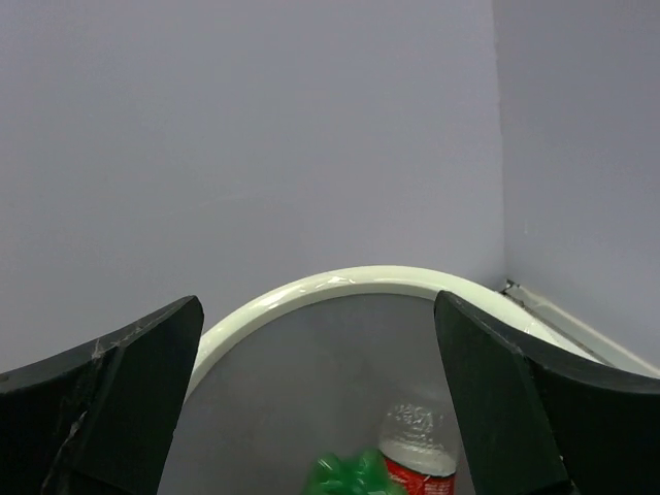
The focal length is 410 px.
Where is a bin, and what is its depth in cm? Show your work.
Pixel: (299, 373)
Opposite edges: (301, 280), (377, 436)
Size in pixels = √((377 − 301)² + (436 − 280)²) = 174 px
True size ≈ 14.4 cm
Distance = focal length × true size ÷ size in pixels = 410 × 14.4 ÷ 174 = 33.9 cm
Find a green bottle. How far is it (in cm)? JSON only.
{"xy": [361, 474], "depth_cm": 28.2}
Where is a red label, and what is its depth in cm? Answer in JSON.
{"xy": [404, 474], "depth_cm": 30.5}
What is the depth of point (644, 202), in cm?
41.3
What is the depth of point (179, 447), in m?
0.26
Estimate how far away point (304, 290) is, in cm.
31.6
